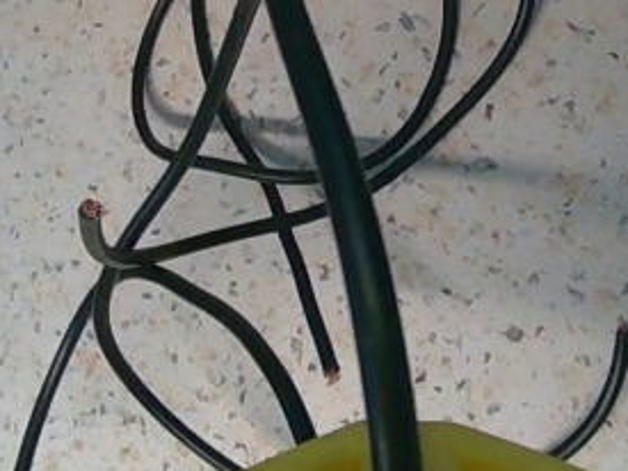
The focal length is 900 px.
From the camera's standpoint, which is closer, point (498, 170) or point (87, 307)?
point (498, 170)

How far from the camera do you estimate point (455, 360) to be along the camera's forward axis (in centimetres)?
19.4

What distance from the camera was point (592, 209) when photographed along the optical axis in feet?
0.599

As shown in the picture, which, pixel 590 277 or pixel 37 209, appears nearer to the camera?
pixel 590 277

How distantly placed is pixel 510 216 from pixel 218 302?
7.4 cm

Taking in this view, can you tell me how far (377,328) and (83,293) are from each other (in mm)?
187

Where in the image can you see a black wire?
(350, 245)

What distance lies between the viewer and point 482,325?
0.191 meters

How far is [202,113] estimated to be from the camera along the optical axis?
22.1 centimetres

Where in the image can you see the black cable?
[327, 152]

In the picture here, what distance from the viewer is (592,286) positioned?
0.182 m

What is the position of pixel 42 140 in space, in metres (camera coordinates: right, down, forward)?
(-0.073, -0.026, 0.247)

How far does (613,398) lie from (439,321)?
40 mm

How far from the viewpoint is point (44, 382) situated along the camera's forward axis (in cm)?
24.0

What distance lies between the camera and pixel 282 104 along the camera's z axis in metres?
0.216

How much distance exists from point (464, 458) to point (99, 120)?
0.179 meters

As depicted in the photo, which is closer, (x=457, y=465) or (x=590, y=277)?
(x=457, y=465)

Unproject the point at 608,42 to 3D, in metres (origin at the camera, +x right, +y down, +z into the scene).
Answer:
(0.063, -0.041, 0.182)

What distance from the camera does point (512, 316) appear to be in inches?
7.43
